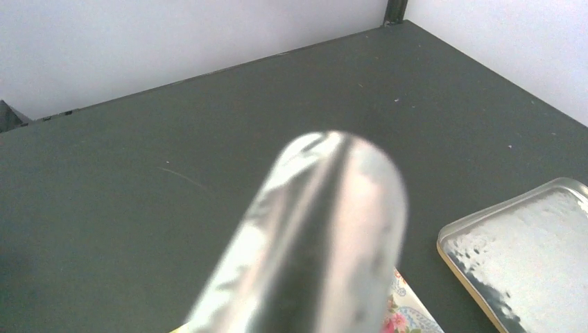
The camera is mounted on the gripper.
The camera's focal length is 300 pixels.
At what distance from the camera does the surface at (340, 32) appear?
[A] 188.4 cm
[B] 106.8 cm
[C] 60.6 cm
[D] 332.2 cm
[C] 60.6 cm
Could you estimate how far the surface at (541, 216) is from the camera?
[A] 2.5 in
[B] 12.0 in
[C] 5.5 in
[B] 12.0 in
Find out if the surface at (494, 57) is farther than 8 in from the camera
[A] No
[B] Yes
[B] Yes
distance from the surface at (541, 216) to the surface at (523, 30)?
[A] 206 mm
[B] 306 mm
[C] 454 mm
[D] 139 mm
[B] 306 mm
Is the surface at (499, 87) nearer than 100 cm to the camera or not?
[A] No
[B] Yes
[B] Yes
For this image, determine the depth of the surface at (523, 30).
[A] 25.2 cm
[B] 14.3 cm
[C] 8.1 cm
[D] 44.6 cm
[D] 44.6 cm
